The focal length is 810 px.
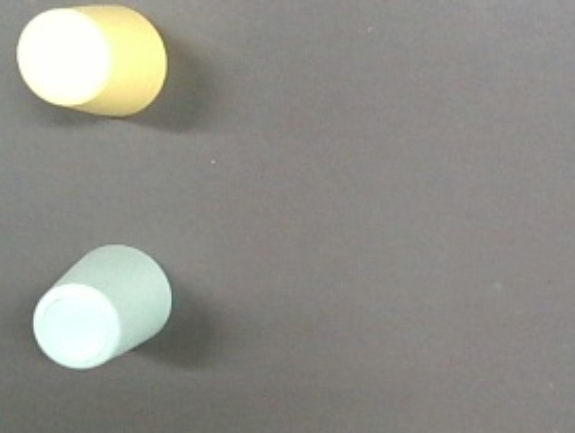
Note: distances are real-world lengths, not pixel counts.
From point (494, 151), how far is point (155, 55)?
241 millimetres

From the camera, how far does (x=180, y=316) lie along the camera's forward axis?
60.9 centimetres

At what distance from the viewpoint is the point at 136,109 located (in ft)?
1.916

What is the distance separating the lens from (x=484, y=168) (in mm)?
564

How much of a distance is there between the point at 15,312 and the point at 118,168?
135 mm

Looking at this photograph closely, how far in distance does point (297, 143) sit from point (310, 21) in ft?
0.274

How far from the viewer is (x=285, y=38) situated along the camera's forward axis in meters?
0.567

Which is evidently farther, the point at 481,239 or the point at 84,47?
the point at 481,239

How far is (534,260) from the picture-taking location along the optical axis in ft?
1.868

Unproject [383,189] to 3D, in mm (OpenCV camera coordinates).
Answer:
(69, -19, 575)

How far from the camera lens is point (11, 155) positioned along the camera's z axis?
1.984ft

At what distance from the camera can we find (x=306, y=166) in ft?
1.900

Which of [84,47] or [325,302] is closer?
[84,47]

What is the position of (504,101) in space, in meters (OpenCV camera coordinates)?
(0.152, -0.080, 0.554)

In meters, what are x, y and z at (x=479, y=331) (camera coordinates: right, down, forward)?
(0.142, 0.085, 0.582)

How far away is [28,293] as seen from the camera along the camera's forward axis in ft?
2.034

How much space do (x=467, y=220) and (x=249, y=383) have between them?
203 mm

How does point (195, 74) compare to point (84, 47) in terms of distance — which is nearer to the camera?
point (84, 47)

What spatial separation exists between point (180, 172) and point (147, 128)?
0.038 meters

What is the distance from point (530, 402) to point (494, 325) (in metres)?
0.067

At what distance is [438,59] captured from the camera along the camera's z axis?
0.556m
